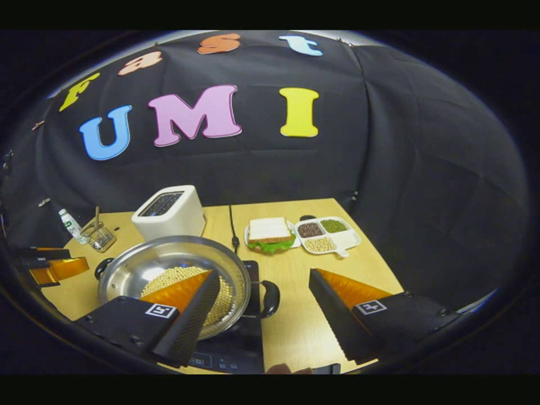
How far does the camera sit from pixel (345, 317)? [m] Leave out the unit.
0.064
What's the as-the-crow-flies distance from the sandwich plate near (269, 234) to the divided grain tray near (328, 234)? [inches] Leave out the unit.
5.7
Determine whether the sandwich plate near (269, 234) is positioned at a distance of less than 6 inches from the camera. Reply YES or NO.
NO
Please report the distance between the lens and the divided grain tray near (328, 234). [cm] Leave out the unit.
38.5
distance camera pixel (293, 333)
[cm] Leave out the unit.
17.6
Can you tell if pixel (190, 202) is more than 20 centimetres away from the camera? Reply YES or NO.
YES
